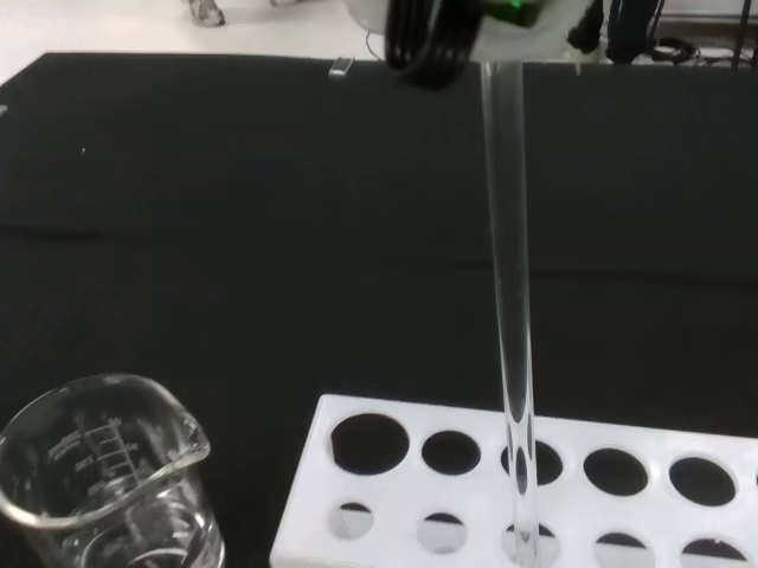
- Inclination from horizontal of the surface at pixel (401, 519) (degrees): 0°
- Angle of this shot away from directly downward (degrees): 51°
